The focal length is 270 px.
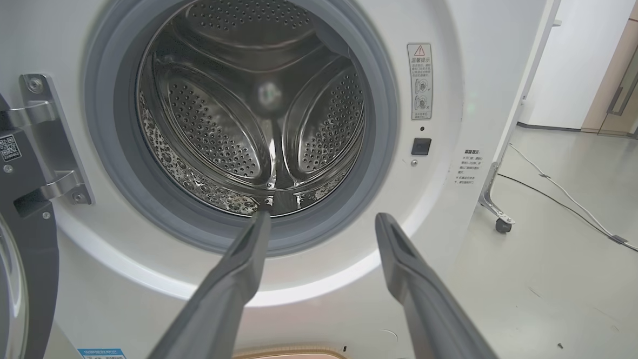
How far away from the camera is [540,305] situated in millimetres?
686

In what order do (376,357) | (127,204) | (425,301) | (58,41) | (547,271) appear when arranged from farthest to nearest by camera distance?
(547,271), (376,357), (127,204), (58,41), (425,301)

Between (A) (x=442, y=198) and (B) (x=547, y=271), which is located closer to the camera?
(A) (x=442, y=198)

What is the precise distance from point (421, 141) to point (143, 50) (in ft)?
1.039

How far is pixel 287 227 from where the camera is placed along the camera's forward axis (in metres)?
0.341

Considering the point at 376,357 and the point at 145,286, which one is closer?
the point at 145,286

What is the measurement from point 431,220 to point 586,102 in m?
3.956

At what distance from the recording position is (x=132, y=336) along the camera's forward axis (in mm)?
373

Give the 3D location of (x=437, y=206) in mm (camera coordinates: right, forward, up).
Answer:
(149, 326, -34)

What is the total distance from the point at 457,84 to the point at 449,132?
0.052m

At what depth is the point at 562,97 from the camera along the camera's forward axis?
2790 mm

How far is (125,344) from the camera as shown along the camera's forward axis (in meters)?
0.377

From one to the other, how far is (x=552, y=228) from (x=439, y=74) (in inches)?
46.83

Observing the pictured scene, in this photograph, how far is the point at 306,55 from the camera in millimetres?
549

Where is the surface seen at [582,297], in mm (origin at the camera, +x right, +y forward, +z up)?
(784, 711, -350)

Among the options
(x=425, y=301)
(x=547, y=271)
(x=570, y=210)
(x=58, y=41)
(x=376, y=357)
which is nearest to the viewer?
(x=425, y=301)

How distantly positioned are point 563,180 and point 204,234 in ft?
6.700

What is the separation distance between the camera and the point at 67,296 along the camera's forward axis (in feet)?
1.098

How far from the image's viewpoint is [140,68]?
30.3 cm

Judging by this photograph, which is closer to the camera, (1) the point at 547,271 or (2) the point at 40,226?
(2) the point at 40,226

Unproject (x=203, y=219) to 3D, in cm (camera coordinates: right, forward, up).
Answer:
(-14.2, 32.7, -5.1)

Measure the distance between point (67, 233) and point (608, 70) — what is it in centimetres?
440.8

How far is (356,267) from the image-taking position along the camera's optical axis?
0.364 metres
